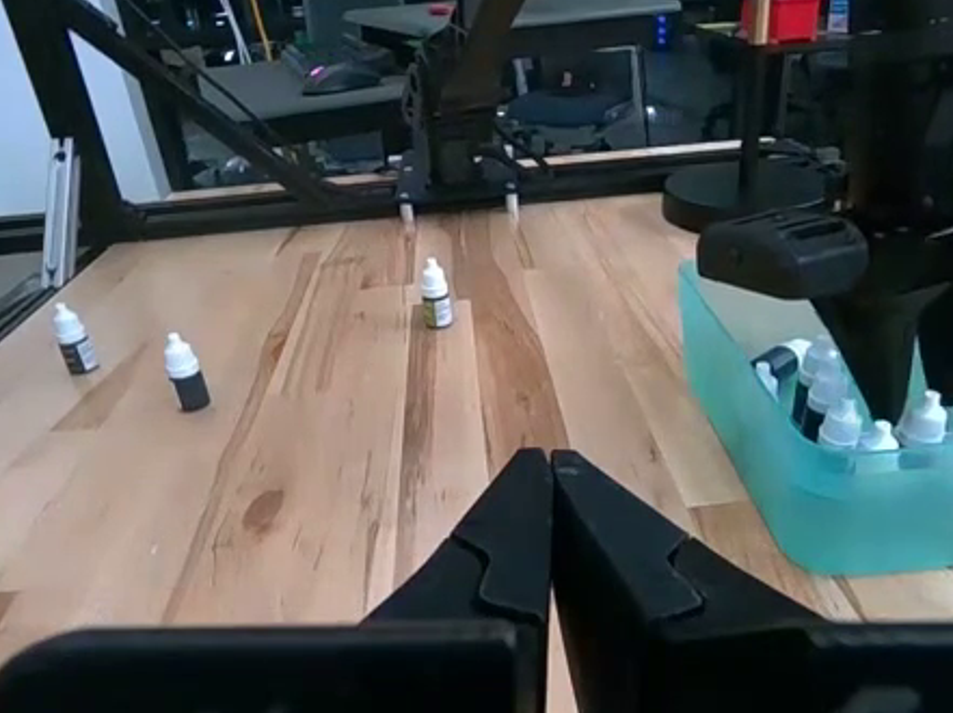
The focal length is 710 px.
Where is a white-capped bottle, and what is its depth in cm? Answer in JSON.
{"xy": [74, 342], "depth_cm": 46.9}
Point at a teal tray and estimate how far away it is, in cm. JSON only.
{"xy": [880, 513], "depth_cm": 25.8}
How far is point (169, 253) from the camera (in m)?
0.696
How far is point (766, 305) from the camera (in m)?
0.411
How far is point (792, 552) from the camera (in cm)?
28.1
